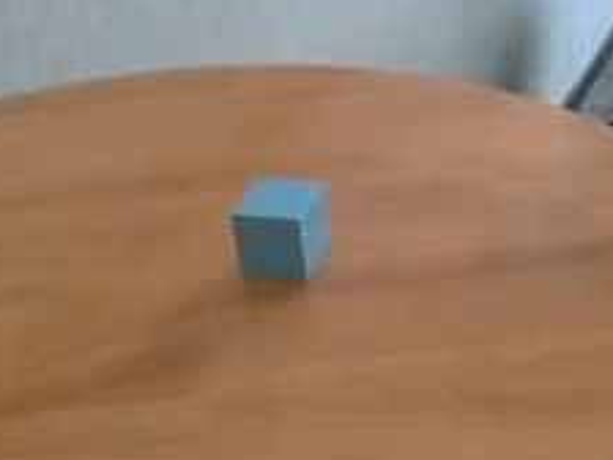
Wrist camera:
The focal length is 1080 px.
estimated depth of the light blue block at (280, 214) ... 0.433 m
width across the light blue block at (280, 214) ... 0.039 m
